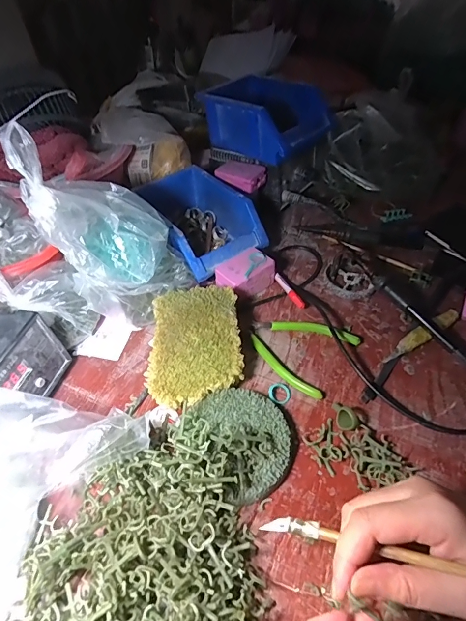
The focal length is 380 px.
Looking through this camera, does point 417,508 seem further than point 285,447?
No

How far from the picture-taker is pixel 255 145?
1.822 ft

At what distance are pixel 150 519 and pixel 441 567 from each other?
0.198 m

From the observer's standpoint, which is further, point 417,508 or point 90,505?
point 90,505

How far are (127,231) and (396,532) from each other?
361mm

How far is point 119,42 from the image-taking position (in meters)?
1.552

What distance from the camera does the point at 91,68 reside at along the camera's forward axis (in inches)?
61.16

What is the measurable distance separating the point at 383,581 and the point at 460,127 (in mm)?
821

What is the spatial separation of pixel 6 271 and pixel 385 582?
1.524ft

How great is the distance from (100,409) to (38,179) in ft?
0.768

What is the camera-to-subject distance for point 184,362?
0.388m

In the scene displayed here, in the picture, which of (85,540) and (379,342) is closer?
(85,540)

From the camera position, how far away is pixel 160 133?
58.9cm

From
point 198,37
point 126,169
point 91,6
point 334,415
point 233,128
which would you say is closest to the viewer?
point 334,415

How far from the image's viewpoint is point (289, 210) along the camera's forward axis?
2.054 ft

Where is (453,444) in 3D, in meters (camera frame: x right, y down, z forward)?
(0.208, 0.126, 0.359)

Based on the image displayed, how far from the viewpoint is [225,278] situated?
1.562 feet

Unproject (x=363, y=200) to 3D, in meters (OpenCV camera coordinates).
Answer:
(0.214, -0.181, 0.626)

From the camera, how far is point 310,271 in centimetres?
53.3

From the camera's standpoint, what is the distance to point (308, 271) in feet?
1.751

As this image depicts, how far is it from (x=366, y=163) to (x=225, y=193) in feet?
0.703

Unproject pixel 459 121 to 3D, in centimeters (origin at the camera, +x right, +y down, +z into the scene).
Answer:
(44.4, -37.1, 74.7)

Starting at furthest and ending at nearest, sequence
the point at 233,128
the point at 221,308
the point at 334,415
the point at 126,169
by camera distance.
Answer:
the point at 126,169
the point at 233,128
the point at 221,308
the point at 334,415
